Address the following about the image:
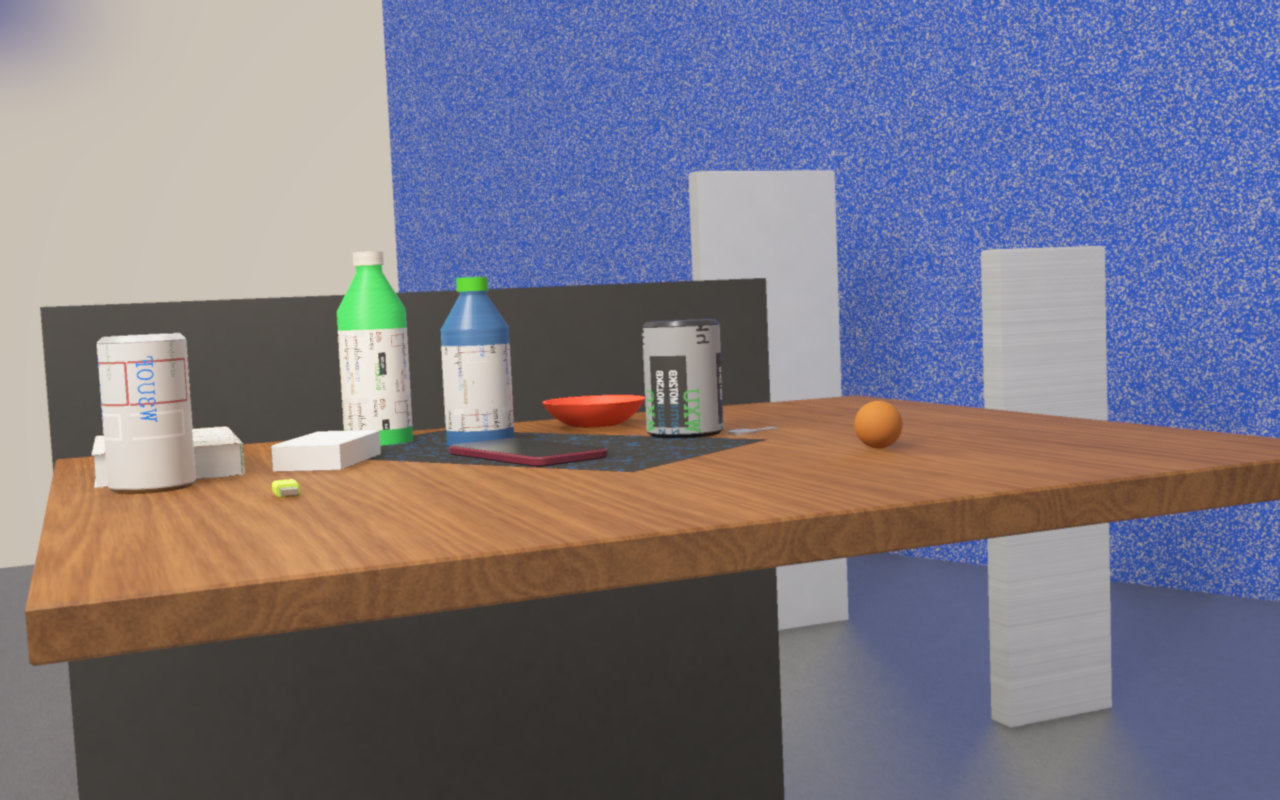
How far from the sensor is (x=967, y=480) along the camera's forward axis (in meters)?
0.92

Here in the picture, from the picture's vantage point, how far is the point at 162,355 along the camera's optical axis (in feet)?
3.38

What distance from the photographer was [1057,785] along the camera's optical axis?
2.50 metres

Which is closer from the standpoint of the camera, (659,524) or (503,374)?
(659,524)

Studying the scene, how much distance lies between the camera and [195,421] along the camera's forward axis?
1.60 m

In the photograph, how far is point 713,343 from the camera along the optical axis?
1.26 meters

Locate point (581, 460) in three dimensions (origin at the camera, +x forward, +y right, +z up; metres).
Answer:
(1.114, -0.049, -0.051)

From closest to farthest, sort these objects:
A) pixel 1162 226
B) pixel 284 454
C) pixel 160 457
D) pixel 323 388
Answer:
pixel 160 457 < pixel 284 454 < pixel 323 388 < pixel 1162 226

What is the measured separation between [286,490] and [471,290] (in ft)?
1.17

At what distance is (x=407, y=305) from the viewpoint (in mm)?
1691

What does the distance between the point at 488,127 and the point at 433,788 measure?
4.61m

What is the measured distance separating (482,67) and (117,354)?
5.18 meters

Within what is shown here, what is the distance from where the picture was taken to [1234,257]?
3.80m

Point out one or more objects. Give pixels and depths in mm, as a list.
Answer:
- plug [286,488]: 975 mm
- can [683,378]: 1248 mm

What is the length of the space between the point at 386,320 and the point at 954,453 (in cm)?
56.8

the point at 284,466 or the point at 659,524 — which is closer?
the point at 659,524

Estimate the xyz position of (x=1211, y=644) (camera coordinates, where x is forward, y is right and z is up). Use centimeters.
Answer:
(339.0, 145.2, -62.1)

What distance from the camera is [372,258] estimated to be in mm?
1316
